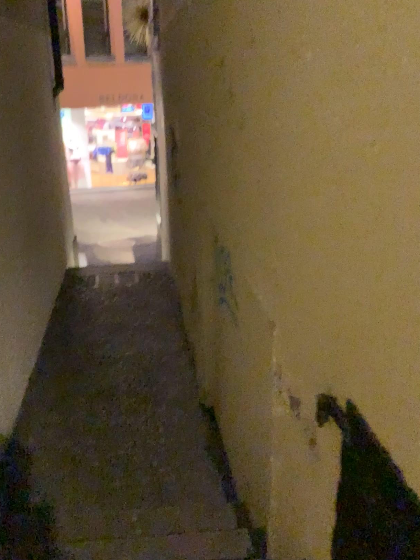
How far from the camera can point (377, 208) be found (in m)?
0.98

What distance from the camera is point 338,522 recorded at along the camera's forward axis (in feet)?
4.28

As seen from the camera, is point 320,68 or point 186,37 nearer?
point 320,68

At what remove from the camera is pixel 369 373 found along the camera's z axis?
3.56 ft

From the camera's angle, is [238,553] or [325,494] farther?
[238,553]

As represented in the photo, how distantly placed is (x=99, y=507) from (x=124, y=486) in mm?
263

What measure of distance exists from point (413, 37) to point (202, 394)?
331 cm

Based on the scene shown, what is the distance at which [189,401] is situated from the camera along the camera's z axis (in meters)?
3.95

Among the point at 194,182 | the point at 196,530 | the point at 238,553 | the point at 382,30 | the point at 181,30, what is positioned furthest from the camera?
the point at 194,182

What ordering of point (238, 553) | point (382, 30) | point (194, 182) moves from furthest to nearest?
point (194, 182)
point (238, 553)
point (382, 30)

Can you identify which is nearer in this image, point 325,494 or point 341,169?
point 341,169

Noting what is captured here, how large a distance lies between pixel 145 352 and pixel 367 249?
12.6 feet

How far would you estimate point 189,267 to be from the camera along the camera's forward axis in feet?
16.0

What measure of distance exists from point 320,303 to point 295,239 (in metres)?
0.22

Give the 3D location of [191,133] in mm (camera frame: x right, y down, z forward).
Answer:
(-123, -988, 3688)

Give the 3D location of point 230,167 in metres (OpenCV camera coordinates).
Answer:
(0.08, -0.45, 2.18)

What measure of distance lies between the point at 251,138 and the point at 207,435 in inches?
90.8

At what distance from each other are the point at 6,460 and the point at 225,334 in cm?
156

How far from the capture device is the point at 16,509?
2.76 m

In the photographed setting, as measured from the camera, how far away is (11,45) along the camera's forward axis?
4.36 m

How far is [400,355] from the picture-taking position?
0.94 meters

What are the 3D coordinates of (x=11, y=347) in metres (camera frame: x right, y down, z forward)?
(-1.38, 0.47, 3.84)

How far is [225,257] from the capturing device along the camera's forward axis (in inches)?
107
